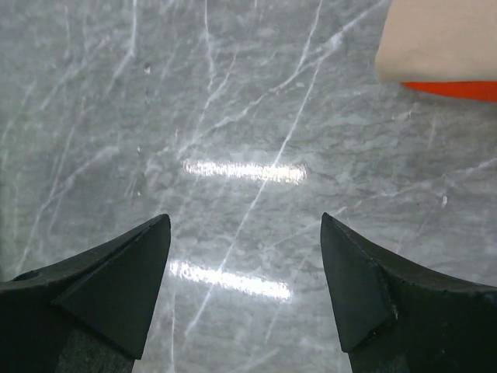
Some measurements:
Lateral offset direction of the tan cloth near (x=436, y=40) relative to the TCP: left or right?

Right

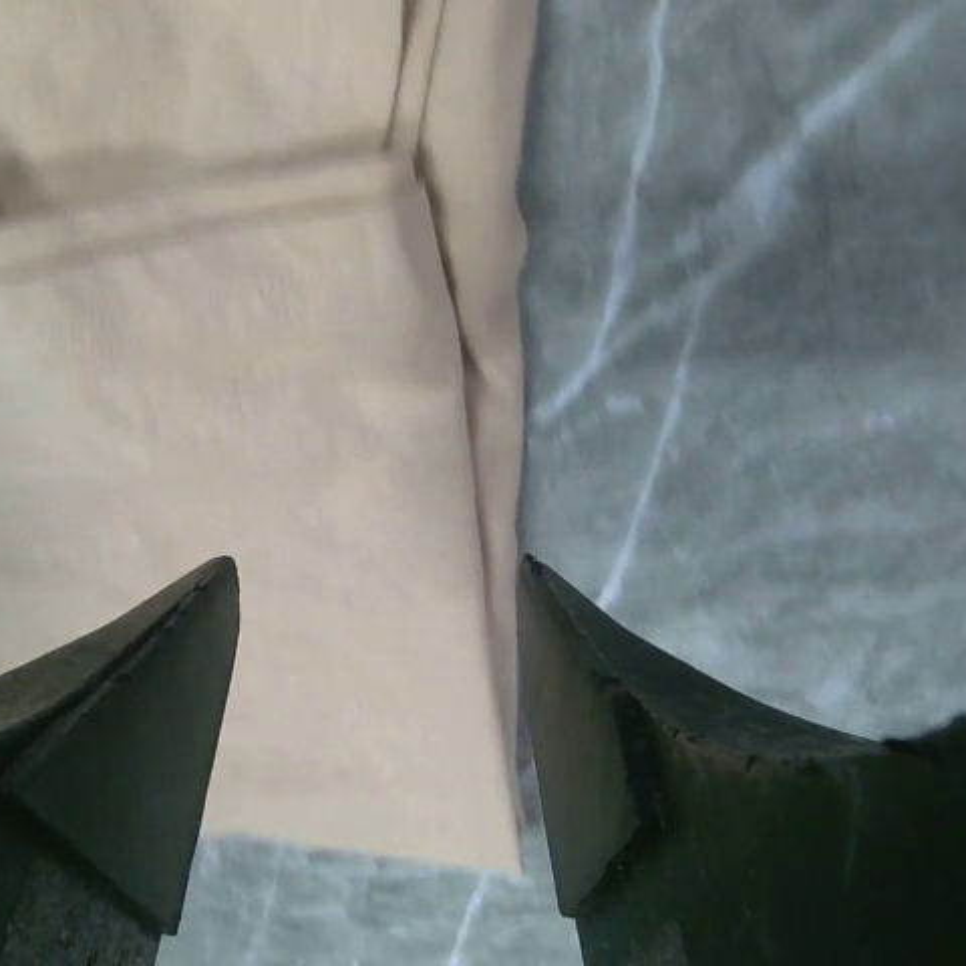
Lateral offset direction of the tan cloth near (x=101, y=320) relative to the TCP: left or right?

Left

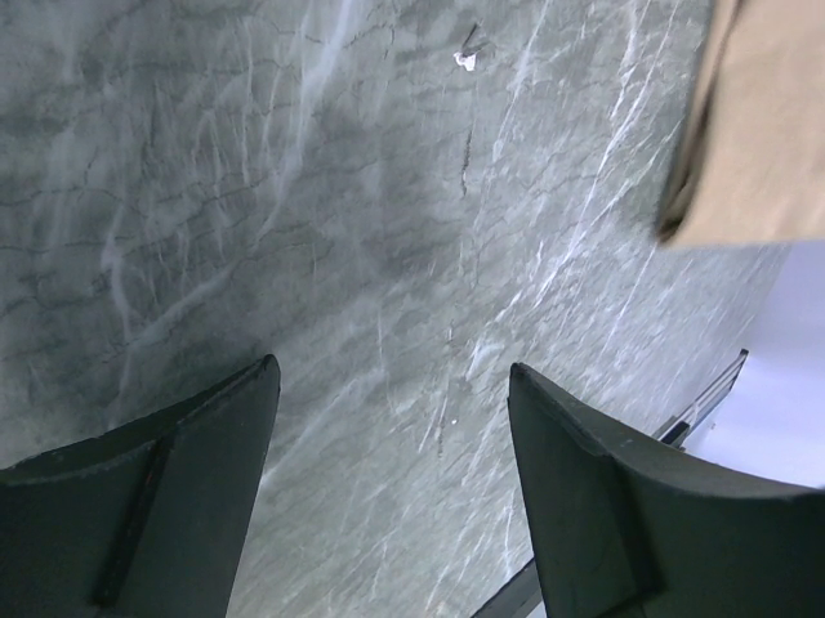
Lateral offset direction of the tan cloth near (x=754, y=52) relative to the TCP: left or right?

Right

